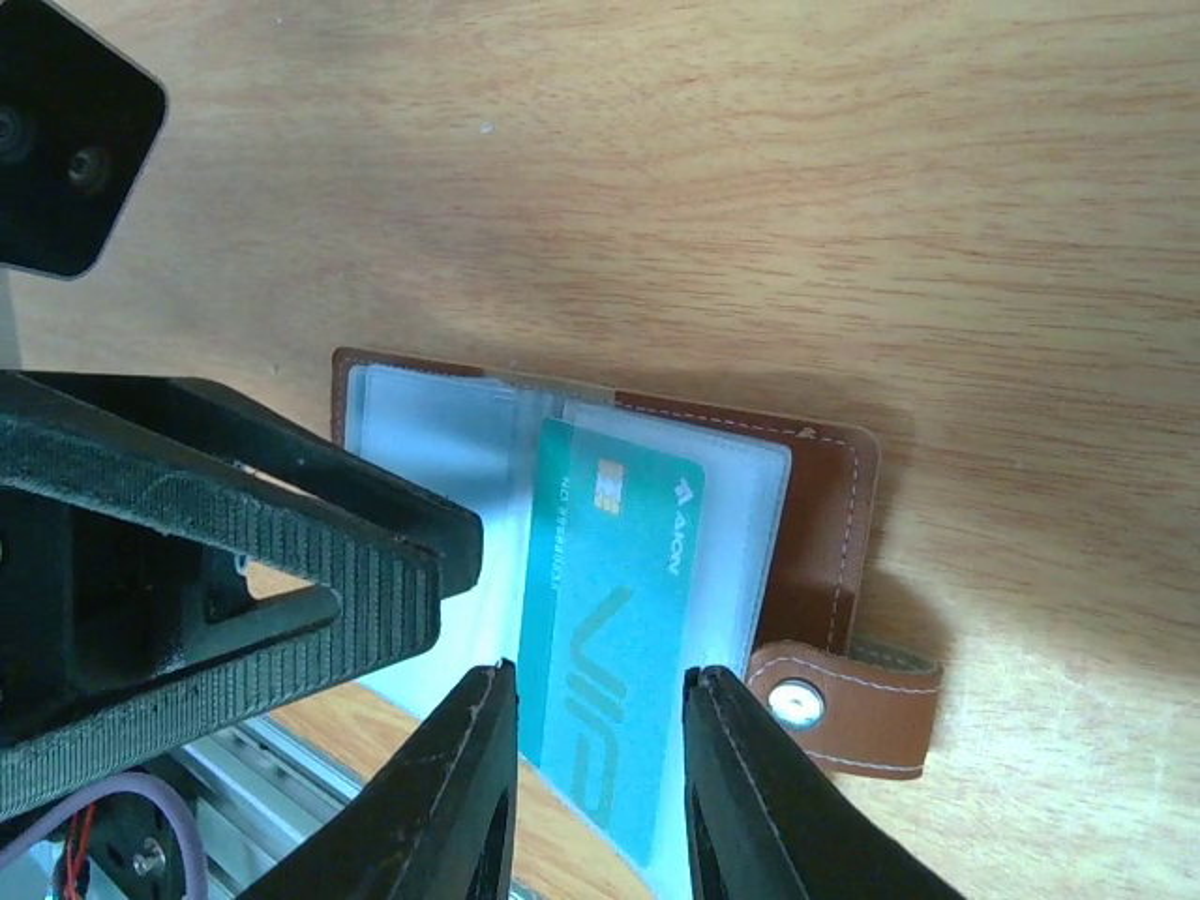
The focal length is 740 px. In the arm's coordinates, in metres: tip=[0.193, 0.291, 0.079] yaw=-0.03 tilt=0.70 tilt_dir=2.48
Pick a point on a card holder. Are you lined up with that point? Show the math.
Card holder: at (855, 698)
Going straight down, the gripper lands at: (745, 617)
Offset right in the picture ~ 0.019 m
Offset up in the picture ~ -0.012 m
Picture right, in the arm's axes = (cos(yaw), sin(yaw)) = (cos(-0.03), sin(-0.03)) = (1.000, -0.030)
Picture up, in the arm's axes = (-sin(yaw), cos(yaw)) = (0.030, 1.000)
Move = offset right * picture right + offset up * picture up = 0.019 * (1.000, -0.030) + (-0.012) * (0.030, 1.000) = (0.019, -0.013) m
Target = tip + move = (0.193, 0.291) + (0.019, -0.013) = (0.212, 0.278) m
Distance to move = sqrt(0.019**2 + (-0.013)**2) = 0.023 m
Lined up (within 0.02 m)? 0.023 >= 0.02, so no
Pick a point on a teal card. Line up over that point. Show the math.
Teal card: at (619, 505)
Going straight down, the gripper lands at: (745, 617)
Offset right in the picture ~ -0.031 m
Offset up in the picture ~ 0.017 m
Picture right, in the arm's axes = (cos(yaw), sin(yaw)) = (cos(-0.03), sin(-0.03)) = (1.000, -0.030)
Picture up, in the arm's axes = (-sin(yaw), cos(yaw)) = (0.030, 1.000)
Move = offset right * picture right + offset up * picture up = -0.031 * (1.000, -0.030) + 0.017 * (0.030, 1.000) = (-0.030, 0.018) m
Target = tip + move = (0.193, 0.291) + (-0.030, 0.018) = (0.163, 0.309) m
Distance to move = sqrt((-0.030)**2 + 0.018**2) = 0.035 m
Lined up before the move (within 0.02 m)? 0.035 >= 0.02, so no
